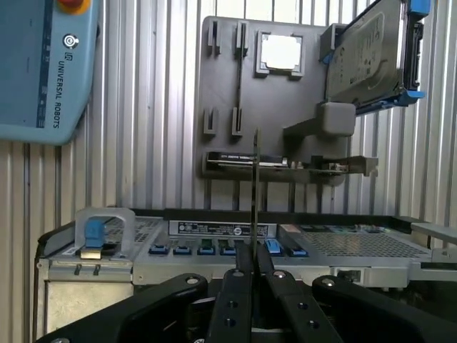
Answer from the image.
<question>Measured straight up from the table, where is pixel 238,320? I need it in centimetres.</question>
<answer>31.2</answer>
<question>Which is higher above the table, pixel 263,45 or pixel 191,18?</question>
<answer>pixel 263,45</answer>
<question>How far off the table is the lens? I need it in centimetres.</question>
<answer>38.8</answer>
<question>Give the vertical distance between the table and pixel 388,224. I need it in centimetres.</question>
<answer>2.3</answer>
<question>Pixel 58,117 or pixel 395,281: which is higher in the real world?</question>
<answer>pixel 395,281</answer>
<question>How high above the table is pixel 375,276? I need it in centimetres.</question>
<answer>17.2</answer>
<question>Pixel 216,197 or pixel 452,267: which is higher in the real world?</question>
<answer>pixel 452,267</answer>
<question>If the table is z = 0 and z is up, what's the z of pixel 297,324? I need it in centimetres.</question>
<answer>31.7</answer>
